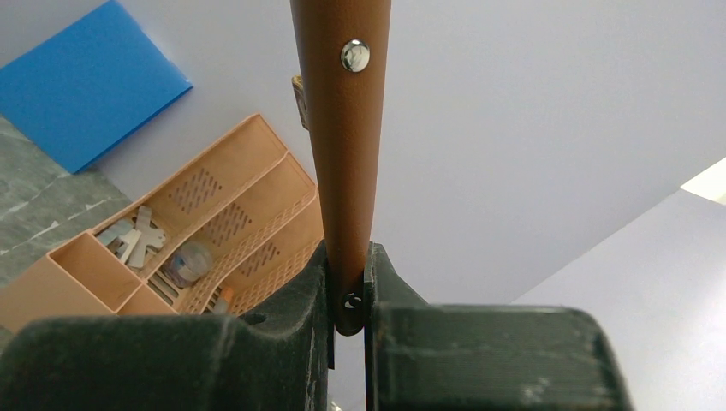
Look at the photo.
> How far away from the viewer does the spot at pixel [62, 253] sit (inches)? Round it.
15 in
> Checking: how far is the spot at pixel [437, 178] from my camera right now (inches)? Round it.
28 in
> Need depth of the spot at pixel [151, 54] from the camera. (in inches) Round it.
23 in
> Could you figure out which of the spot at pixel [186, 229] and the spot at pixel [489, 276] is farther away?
The spot at pixel [489, 276]
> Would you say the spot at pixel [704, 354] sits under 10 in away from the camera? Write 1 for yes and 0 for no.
0
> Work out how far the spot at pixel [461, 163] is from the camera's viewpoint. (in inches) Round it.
28 in
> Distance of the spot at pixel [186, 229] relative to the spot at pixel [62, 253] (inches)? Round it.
10 in
